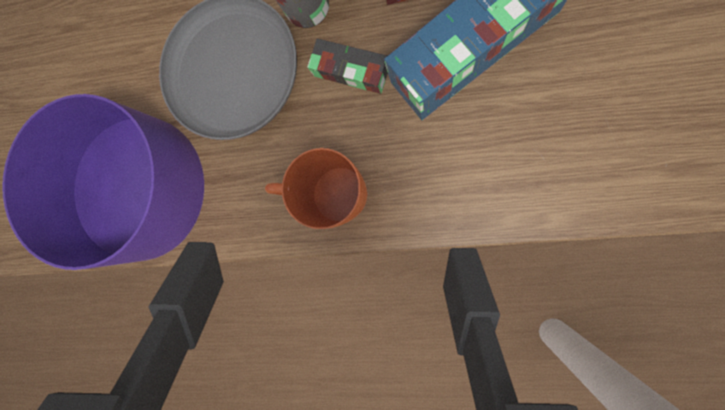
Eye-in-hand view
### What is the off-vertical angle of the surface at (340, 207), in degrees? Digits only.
90

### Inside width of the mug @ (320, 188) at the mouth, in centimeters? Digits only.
7

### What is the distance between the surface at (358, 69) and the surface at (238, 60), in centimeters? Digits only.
16

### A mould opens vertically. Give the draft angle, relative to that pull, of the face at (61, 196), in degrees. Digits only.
1

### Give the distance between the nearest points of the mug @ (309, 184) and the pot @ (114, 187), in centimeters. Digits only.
10

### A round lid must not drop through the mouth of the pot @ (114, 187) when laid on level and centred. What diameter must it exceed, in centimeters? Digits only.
18

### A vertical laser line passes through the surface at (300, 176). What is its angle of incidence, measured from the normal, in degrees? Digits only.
86

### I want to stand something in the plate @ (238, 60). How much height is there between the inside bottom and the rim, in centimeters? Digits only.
2

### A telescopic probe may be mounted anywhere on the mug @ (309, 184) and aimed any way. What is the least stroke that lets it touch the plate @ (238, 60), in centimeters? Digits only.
7

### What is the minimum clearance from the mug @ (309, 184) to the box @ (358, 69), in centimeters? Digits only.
9

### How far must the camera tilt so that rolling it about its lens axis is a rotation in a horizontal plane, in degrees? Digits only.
10

